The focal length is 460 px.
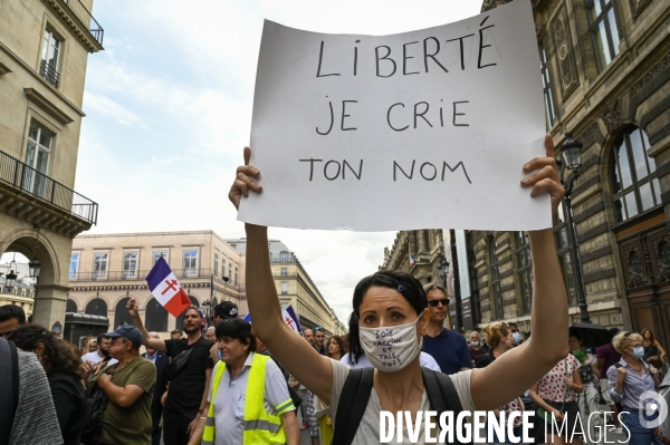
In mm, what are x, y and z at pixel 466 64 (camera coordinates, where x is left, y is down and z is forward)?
(-623, -753, 2203)

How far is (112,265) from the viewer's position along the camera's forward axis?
63.3 metres

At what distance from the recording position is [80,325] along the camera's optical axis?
22.5 m

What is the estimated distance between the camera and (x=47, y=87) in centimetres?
1842

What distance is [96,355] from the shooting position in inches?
315

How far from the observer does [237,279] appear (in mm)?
76250

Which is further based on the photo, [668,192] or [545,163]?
[668,192]

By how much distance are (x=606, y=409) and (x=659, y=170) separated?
573 centimetres

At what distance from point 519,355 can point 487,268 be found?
25320mm

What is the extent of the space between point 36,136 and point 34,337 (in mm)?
18034

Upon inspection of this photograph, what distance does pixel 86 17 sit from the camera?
21312 mm

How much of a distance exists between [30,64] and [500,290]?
75.7 ft

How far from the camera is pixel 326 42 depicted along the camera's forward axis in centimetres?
229

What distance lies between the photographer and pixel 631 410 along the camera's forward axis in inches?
239

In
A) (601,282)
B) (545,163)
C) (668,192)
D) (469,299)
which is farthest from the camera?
(469,299)

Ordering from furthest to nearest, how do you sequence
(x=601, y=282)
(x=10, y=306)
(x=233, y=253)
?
(x=233, y=253), (x=601, y=282), (x=10, y=306)

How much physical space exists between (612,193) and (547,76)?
651cm

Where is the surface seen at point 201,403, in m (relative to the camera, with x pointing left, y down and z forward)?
(1.46, 1.98, 5.07)

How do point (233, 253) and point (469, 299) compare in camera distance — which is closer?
point (469, 299)

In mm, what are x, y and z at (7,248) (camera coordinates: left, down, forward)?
(12189, 955, 17250)

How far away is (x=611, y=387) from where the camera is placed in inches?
258

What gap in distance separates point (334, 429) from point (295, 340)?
391mm

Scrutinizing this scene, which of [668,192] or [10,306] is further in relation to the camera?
[668,192]
